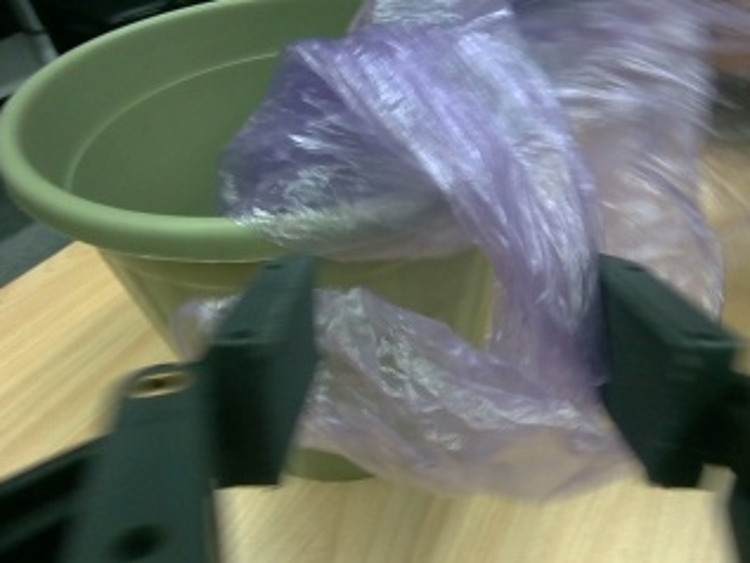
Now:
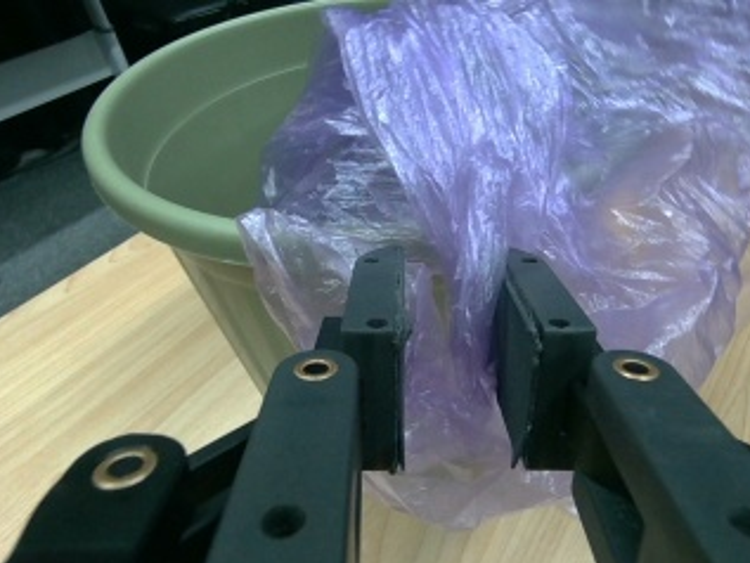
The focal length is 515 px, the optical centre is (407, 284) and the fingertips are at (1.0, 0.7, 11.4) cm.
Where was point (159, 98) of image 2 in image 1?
[80, 96]
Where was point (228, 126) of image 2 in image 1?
[158, 125]
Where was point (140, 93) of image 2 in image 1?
[58, 92]
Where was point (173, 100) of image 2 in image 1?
[96, 99]
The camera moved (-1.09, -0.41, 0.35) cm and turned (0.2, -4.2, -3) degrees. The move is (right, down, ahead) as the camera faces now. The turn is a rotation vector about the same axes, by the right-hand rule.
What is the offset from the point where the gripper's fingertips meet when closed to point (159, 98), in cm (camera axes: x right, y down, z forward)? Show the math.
Same point in image 1: (80, 96)
Lens distortion: small, but there's too little parallax to triangulate reliably
Estimated depth ≈ 23.2 cm
Right of the camera = (x - centre x) × depth / focal length = (159 - 407) × 23.2 / 515 = -11.2 cm
Down from the camera = (y - centre y) × depth / focal length = (98 - 284) × 23.2 / 515 = -8.4 cm
From the fingertips = (right, down, depth) - fingertips = (-11.2, -8.4, 23.2) - (1.0, 0.7, 11.4) = (-12.2, -9.1, 11.8) cm
Between the fingers? no
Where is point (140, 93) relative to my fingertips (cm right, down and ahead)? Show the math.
Same point in image 1: (58, 92)
Lens distortion: small, but there's too little parallax to triangulate reliably
Estimated depth ≈ 22.2 cm
Right of the camera = (x - centre x) × depth / focal length = (140 - 407) × 22.2 / 515 = -11.5 cm
Down from the camera = (y - centre y) × depth / focal length = (93 - 284) × 22.2 / 515 = -8.2 cm
From the fingertips = (right, down, depth) - fingertips = (-11.5, -8.2, 22.2) - (1.0, 0.7, 11.4) = (-12.5, -8.9, 10.8) cm
Between the fingers? no
